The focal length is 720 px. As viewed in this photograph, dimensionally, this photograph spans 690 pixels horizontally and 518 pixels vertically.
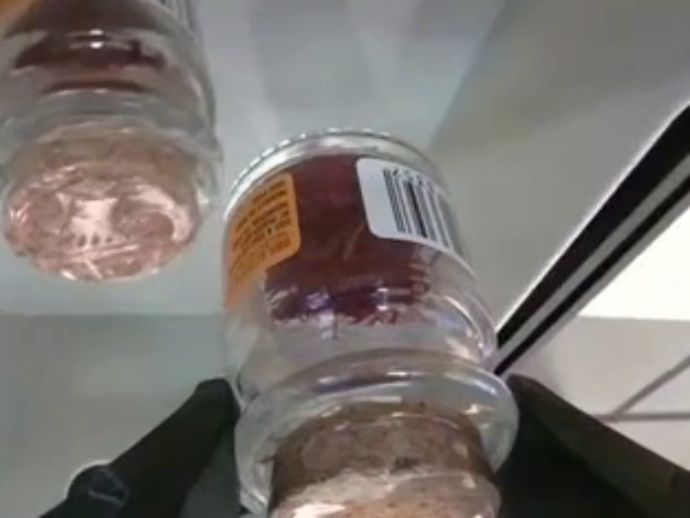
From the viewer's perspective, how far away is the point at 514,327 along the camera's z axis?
26.6 centimetres

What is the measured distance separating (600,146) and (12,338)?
6.55 inches

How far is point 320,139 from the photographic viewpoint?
0.12 m

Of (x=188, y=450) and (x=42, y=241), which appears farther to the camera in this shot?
(x=42, y=241)

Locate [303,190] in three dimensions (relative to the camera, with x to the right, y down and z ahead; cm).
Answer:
(-0.6, -1.0, 10.7)

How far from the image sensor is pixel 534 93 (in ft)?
0.53

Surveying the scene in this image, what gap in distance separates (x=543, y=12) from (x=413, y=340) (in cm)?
9.7

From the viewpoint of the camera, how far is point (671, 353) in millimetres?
344

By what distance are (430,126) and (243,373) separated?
0.11 metres

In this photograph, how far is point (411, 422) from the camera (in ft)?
0.28

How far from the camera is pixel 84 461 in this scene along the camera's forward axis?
0.643ft

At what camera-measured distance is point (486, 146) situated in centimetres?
17.6

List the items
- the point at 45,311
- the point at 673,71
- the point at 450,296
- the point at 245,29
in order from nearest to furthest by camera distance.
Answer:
the point at 450,296, the point at 673,71, the point at 245,29, the point at 45,311

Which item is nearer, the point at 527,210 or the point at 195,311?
the point at 527,210

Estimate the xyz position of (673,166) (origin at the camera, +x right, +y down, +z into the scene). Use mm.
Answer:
(93, -26, 209)

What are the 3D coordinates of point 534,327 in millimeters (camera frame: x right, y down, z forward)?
(70, 25, 267)

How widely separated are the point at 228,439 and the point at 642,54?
0.10 metres

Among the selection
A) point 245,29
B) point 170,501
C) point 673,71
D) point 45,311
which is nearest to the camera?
point 170,501

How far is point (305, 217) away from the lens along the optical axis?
10.3cm

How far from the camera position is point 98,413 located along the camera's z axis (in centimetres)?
20.7

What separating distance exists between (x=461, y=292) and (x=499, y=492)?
0.088 feet
